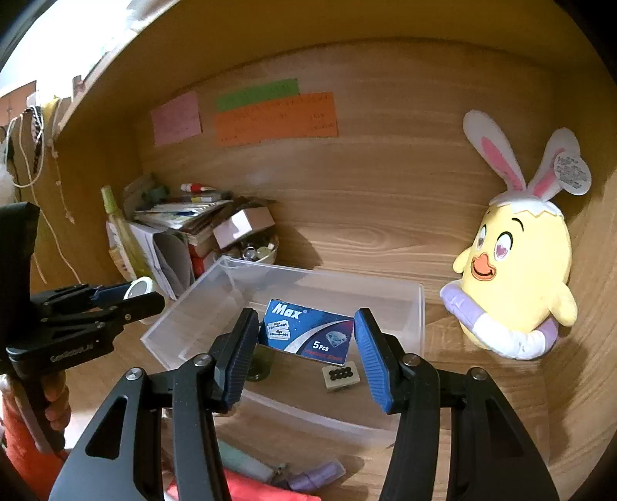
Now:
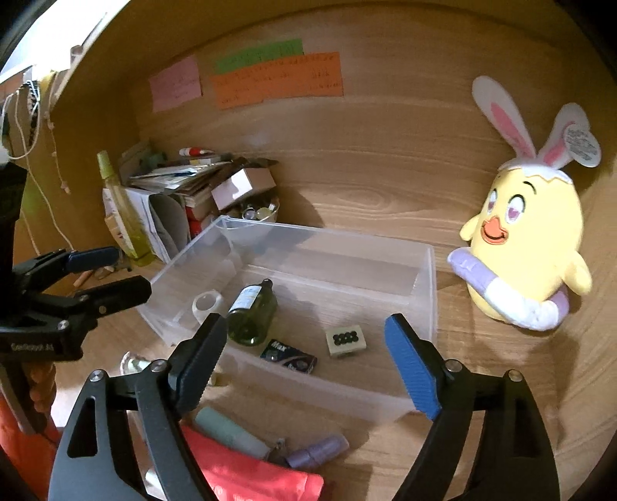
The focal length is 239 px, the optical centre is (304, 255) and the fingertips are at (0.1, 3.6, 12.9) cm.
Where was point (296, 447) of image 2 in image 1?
[296, 472]
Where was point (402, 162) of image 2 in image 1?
[396, 201]
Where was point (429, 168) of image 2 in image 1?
[422, 205]
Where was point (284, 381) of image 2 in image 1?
[285, 412]
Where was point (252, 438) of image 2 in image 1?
[256, 462]
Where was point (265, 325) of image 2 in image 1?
[268, 363]
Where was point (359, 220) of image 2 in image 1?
[355, 257]
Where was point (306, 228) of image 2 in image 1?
[304, 270]
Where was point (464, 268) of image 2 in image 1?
[453, 304]
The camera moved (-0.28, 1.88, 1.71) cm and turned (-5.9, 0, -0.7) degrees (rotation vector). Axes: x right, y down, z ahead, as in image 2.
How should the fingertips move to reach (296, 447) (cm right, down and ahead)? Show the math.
Same point in image 1: (296, 472)
Lens distortion: too large to triangulate
Depth: about 14.8 cm
Right of the camera: about -0.7 cm
Down from the camera: about 15.7 cm
Offset = (right, down, depth) - fingertips = (-0.7, 15.7, 14.8) - (0.1, 3.6, 12.9) = (-0.8, 12.1, 1.9) cm
Between the fingers? no
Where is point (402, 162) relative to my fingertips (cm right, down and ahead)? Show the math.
Same point in image 1: (396, 201)
Lens distortion: too large to triangulate
Depth: about 28.4 cm
Right of the camera: about 13.2 cm
Down from the camera: about -12.6 cm
Offset = (right, down, depth) - fingertips = (13.2, -12.6, 28.4) - (0.1, 3.6, 12.9) = (13.1, -16.2, 15.5) cm
Between the fingers? no
